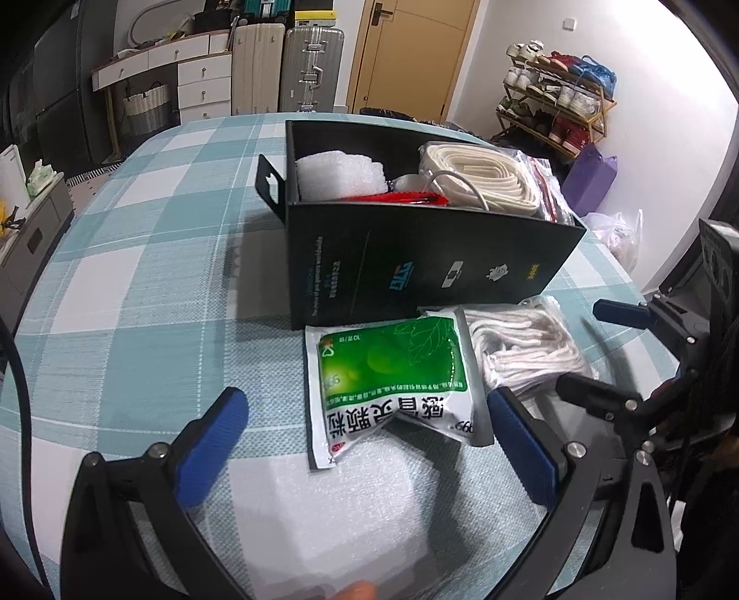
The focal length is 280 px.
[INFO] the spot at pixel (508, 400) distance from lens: 9.3cm
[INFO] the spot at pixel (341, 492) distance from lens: 9.8cm
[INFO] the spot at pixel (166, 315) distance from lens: 13.2cm
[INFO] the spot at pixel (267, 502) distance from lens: 8.9cm
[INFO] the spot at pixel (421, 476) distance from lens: 10.7cm
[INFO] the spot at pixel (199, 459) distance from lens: 6.5cm
